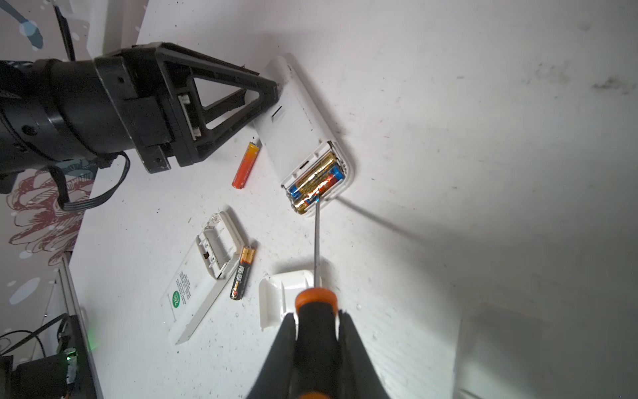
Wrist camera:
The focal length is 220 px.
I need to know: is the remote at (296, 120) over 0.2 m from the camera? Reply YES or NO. NO
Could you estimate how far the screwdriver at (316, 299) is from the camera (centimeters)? I'd say 8.6 cm.
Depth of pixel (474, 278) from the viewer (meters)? The camera is 0.111 m from pixel (474, 278).
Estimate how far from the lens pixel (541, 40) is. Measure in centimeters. Looks like 11.0 cm.
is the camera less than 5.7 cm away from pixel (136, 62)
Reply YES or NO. NO
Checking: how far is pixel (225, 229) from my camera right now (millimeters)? It's about 208 mm away.
